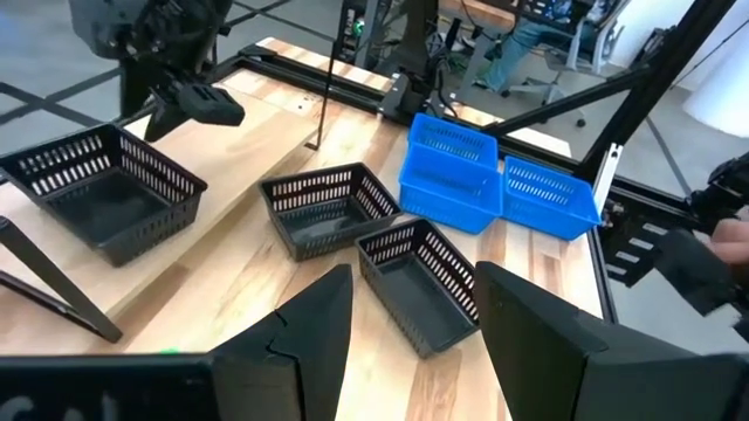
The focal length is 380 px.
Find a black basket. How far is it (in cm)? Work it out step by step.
Location: (115, 191)
Opposite edges: (54, 141), (172, 234)
Size in the image = √((172 − 54)² + (234 − 141)²) = 150 px
Physical size ≈ 15.9 cm
Depth = focal length × physical size / size in the image = 380 × 15.9 / 150 = 40.3 cm
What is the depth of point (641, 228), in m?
0.764
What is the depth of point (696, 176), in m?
3.042
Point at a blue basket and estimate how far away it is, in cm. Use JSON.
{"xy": [542, 188], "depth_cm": 66.5}
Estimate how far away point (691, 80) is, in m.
4.199
